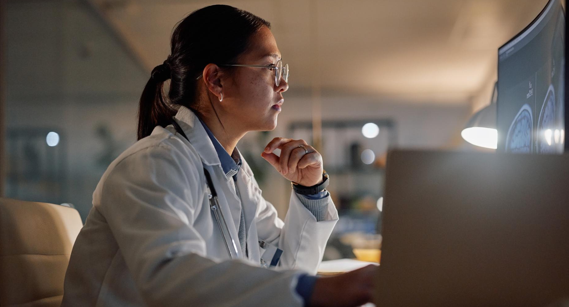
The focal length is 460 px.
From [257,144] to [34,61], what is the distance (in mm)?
1892

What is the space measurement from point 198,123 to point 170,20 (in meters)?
2.62

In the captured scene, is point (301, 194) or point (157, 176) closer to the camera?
point (157, 176)

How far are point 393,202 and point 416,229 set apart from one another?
0.12ft

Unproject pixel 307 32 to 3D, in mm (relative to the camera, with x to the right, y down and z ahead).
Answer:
(180, -938, 3598)

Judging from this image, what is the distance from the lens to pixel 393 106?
14.6 feet

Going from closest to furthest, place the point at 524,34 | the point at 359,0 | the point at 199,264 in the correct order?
the point at 199,264 → the point at 524,34 → the point at 359,0

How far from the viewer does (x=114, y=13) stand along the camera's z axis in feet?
10.9

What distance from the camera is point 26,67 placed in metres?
3.05

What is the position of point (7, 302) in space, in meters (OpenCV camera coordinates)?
(-0.48, 0.26, 0.80)

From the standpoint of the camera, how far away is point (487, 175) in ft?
1.60

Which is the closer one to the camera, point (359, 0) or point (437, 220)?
point (437, 220)

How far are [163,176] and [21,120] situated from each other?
2.80 metres

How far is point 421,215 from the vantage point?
0.48 meters

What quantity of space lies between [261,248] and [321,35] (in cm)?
269

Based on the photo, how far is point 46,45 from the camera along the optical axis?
311cm

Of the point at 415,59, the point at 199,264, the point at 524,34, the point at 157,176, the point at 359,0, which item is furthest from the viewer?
the point at 415,59

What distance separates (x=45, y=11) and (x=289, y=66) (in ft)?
6.47

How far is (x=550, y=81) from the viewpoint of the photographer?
889mm

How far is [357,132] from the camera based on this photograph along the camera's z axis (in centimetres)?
444

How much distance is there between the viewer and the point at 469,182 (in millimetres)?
484

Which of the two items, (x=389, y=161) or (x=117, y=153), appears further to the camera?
(x=117, y=153)

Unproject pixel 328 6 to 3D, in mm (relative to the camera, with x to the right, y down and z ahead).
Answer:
(309, -1037, 3282)
